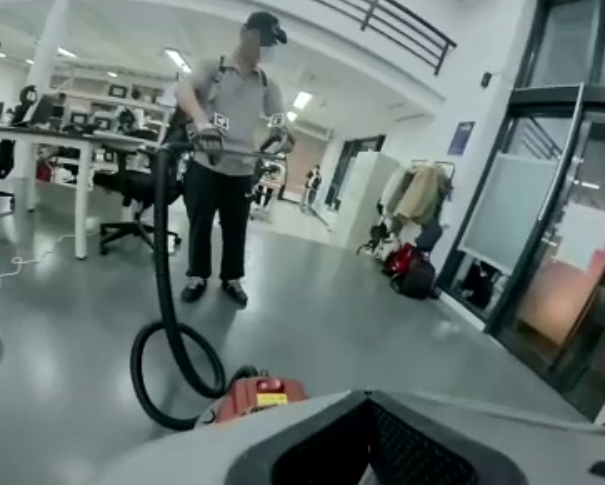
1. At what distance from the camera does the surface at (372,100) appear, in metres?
4.244 metres
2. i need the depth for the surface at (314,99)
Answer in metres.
4.726 metres
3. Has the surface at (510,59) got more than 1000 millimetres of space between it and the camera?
yep
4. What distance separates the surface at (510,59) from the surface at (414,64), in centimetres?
129.7 centimetres
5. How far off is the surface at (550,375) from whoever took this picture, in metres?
1.263 metres
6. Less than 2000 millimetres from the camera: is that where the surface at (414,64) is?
nope
